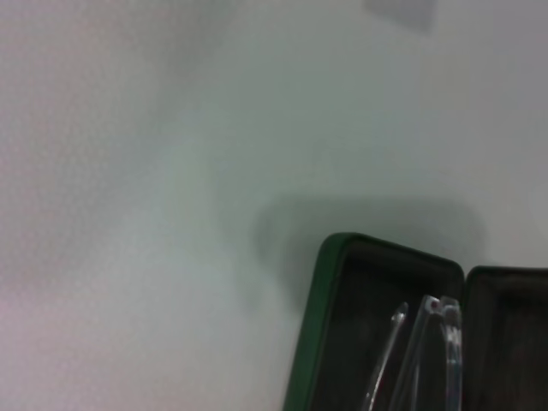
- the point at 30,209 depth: 18.9 cm.
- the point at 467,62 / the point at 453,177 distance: 5.9 cm.
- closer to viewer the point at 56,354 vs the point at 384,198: The point at 56,354.
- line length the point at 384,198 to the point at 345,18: 8.4 cm.
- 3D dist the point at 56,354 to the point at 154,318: 3.6 cm.
